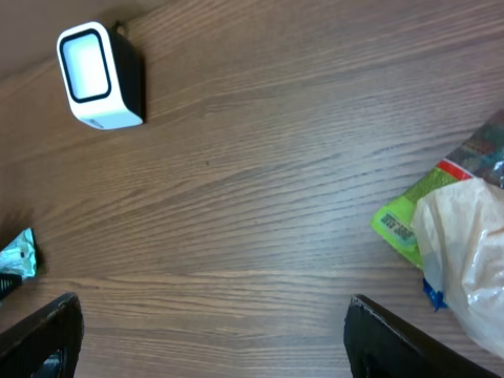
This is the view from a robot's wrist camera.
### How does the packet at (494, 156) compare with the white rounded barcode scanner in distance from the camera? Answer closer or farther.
closer

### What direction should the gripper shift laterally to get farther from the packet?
left

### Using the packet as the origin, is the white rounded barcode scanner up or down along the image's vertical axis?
up

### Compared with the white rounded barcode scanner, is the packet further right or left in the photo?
right

